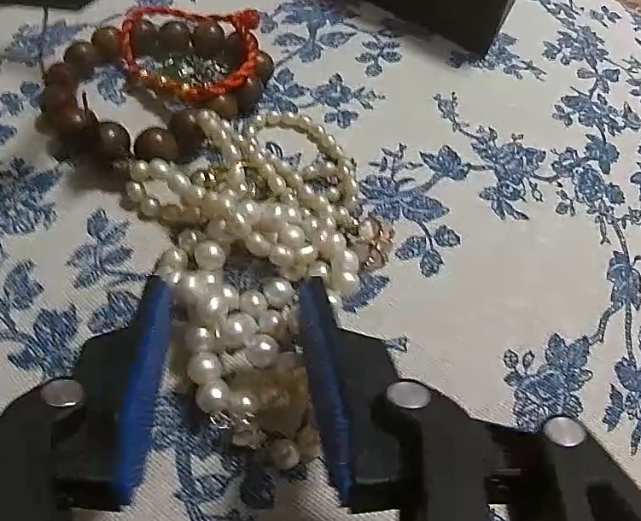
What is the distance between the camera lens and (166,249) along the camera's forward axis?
145 millimetres

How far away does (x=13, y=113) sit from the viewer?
161 mm

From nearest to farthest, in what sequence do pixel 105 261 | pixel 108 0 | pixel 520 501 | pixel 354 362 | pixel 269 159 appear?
pixel 520 501 → pixel 354 362 → pixel 105 261 → pixel 269 159 → pixel 108 0

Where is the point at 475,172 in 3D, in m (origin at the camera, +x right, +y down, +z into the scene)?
(0.057, -0.030, 0.185)

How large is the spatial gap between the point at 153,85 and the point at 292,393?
0.117 metres

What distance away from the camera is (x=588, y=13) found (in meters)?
0.286

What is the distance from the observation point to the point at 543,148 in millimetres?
200

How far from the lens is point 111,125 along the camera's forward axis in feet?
0.489

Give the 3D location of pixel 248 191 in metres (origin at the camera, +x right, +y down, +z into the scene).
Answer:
(-0.021, -0.020, 0.149)

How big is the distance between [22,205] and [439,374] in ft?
0.434

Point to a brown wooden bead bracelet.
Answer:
[101, 119]

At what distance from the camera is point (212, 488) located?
4.51 inches

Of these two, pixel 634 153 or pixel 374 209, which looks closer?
pixel 374 209

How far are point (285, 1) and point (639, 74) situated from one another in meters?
0.211

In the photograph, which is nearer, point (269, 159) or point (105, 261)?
point (105, 261)

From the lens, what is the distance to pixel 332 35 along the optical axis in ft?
0.707

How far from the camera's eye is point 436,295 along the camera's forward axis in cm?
15.5

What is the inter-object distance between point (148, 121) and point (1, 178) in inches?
2.16

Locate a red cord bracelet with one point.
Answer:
[191, 55]
